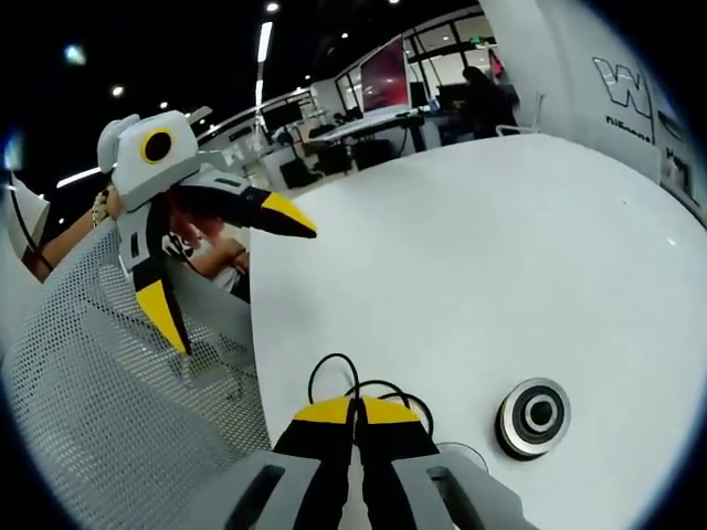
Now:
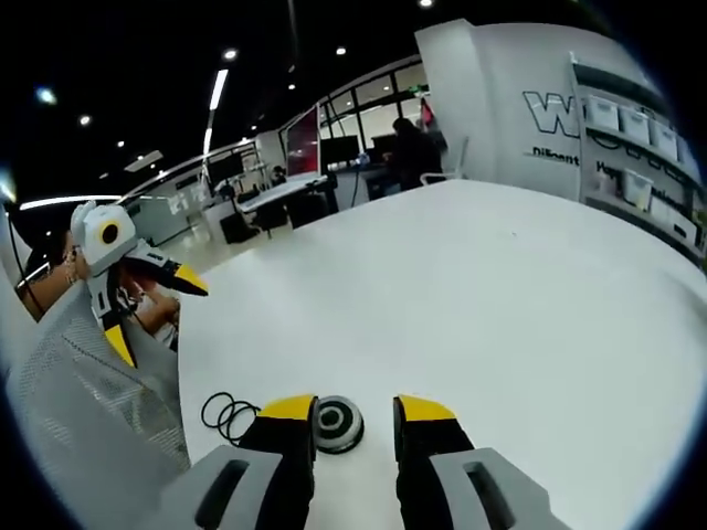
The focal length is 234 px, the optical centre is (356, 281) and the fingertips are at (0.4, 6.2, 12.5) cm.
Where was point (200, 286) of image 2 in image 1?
[301, 221]
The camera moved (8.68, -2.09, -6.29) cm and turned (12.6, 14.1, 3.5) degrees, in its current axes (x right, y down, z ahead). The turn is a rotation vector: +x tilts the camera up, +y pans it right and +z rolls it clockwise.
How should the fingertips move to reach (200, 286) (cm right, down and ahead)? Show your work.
In image 1: (301, 221)
Lens distortion: too large to triangulate
Estimated depth ~ 21.7 cm
Right of the camera ~ -17.2 cm
Down from the camera ~ 0.5 cm
Offset = (right, down, depth) - fingertips = (-17.2, 0.5, 21.7) - (0.4, 6.2, 12.5) = (-17.6, -5.7, 9.2) cm
If I closed now, would that point be between the fingertips? no
